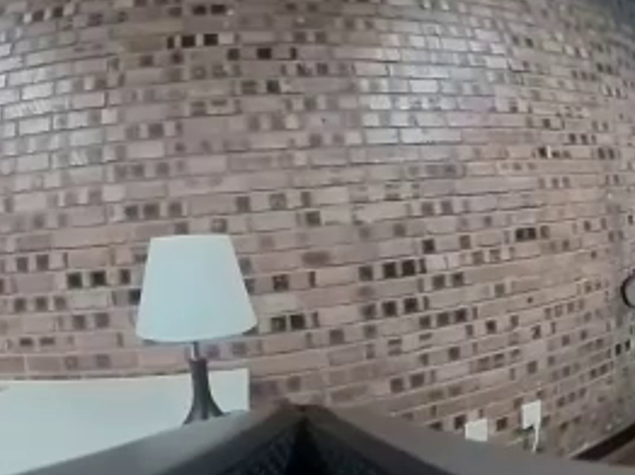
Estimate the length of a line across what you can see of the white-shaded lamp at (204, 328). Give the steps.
True size ≈ 18.3 cm
Edge pixels: (136, 328), (248, 328)
Apparent size = 248 - 136 = 112 px
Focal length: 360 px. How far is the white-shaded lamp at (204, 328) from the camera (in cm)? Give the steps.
Depth = focal length · true size / apparent size = 360 · 18.3 / 112 = 58.8 cm
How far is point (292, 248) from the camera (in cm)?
105.7
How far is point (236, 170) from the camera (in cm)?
105.2
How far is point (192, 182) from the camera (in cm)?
103.0
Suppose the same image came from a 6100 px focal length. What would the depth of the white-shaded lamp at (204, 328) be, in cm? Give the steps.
Depth = focal length · true size / apparent size = 6100 · 18.3 / 112 = 996.7 cm
